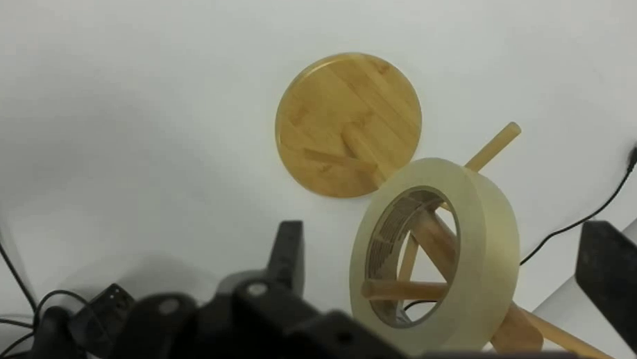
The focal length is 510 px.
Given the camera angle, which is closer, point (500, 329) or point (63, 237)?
point (500, 329)

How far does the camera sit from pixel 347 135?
546 millimetres

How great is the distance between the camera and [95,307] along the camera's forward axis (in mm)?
544

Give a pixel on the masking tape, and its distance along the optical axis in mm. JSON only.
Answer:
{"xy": [501, 251], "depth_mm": 246}

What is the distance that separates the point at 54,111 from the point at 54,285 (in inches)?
7.71

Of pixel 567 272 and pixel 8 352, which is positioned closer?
pixel 8 352

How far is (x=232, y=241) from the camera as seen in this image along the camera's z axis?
590 mm

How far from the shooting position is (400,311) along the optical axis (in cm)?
30.8

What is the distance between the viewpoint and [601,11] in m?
0.56

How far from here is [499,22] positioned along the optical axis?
54.5cm

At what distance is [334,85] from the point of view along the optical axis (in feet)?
1.73

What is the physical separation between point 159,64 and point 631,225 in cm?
67.4

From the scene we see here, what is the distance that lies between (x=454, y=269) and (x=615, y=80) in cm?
48.0

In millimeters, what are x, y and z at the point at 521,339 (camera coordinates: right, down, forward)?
(100, 79, 249)

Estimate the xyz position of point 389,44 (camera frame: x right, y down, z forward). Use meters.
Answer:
(0.075, -0.142, 0.532)

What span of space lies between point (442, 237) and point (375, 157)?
25.1cm

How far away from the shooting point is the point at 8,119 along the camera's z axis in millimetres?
493

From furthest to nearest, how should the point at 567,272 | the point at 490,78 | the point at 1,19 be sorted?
the point at 567,272
the point at 490,78
the point at 1,19
